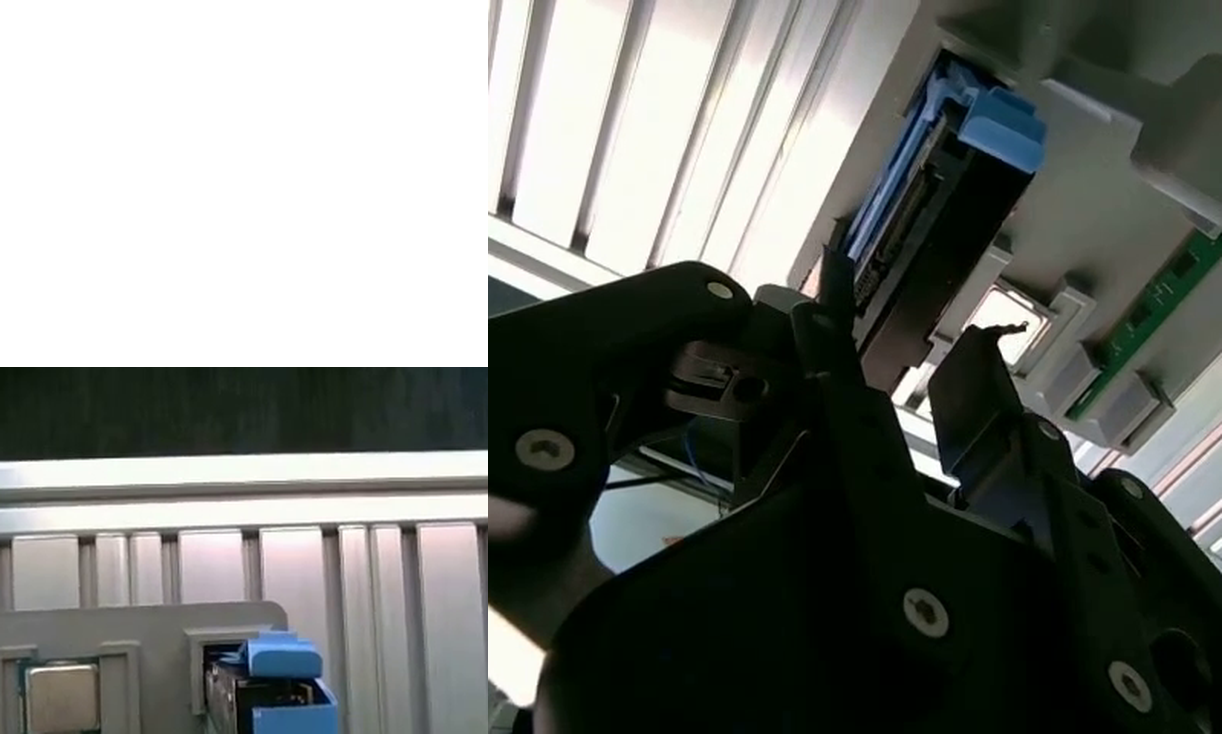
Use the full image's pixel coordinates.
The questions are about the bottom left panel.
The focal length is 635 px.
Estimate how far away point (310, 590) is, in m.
0.31
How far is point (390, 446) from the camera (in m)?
1.15
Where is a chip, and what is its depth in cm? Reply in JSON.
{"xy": [59, 699], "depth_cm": 28.1}
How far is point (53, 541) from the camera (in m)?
0.30
